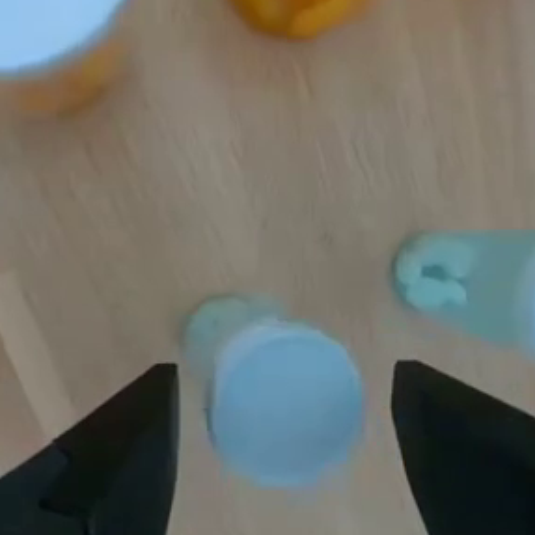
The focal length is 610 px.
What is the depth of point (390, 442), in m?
0.17
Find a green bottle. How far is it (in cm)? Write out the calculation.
Position in the image: (280, 399)
Opposite edges: (205, 410), (354, 362)
Apparent size = √((354 − 205)² + (410 − 362)²) = 157 px
True size ≈ 2.6 cm
Depth = focal length × true size / apparent size = 610 × 2.6 / 157 = 10.1 cm
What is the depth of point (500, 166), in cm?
17.0
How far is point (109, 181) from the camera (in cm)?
15.0
